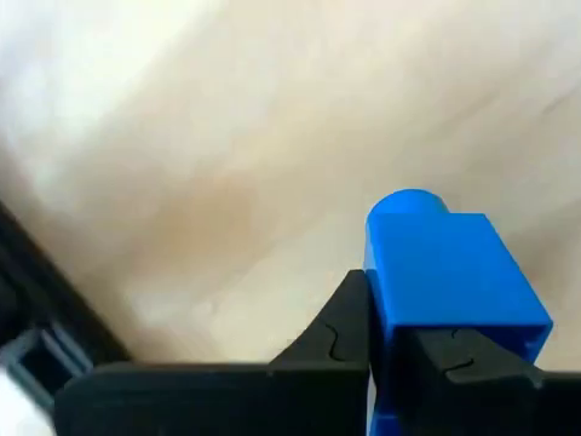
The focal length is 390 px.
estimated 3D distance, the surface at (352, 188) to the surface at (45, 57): 15.9 cm
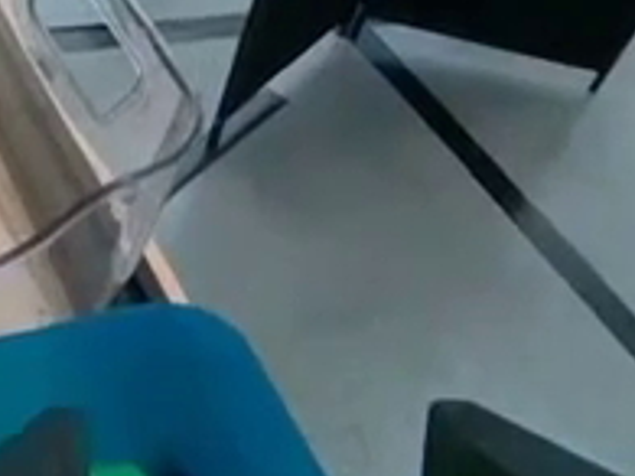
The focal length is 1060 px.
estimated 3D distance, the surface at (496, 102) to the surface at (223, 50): 59.6 cm
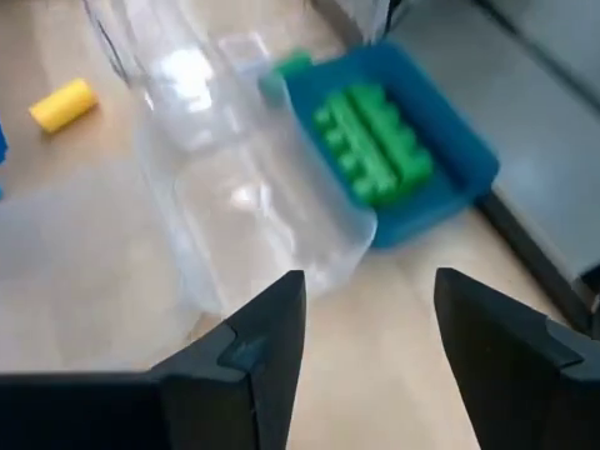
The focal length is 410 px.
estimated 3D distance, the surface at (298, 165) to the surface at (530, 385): 36.5 cm
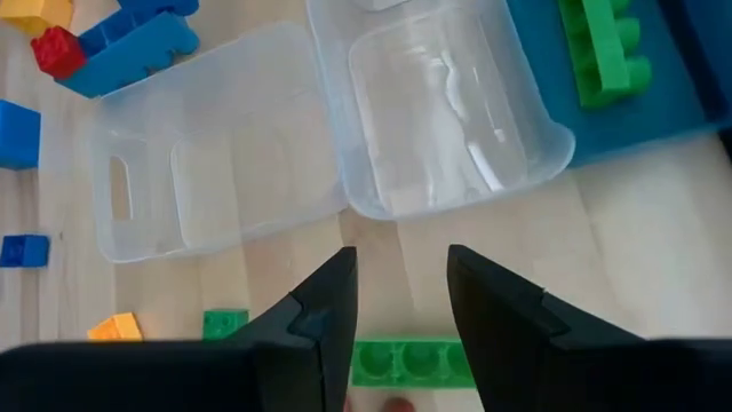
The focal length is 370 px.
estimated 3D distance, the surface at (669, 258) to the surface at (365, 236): 22.2 cm
